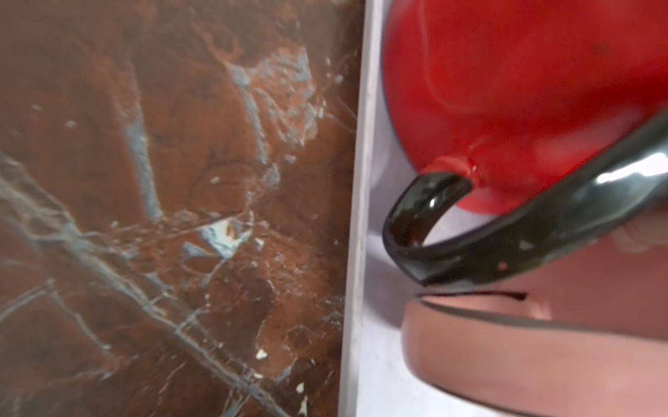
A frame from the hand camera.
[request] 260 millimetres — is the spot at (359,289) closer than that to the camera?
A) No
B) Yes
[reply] B
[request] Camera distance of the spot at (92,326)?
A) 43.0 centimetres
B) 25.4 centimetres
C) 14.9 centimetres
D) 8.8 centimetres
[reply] D
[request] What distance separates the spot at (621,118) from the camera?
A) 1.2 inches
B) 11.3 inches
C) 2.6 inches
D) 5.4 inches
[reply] C
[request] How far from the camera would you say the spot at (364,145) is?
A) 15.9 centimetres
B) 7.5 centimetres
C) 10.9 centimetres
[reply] C
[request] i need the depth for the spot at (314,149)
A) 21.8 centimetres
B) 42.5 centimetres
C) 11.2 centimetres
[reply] C
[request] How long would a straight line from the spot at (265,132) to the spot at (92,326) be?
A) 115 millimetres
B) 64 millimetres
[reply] B
